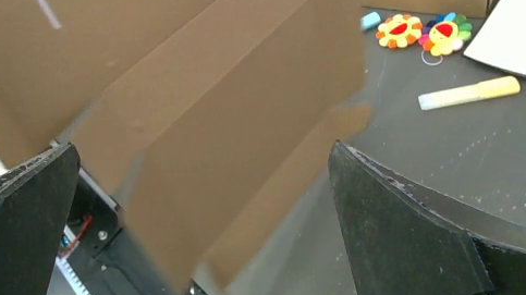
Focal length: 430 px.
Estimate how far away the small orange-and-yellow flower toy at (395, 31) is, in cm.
63.5
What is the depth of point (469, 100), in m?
0.561
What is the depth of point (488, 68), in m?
0.580
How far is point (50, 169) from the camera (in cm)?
12.4
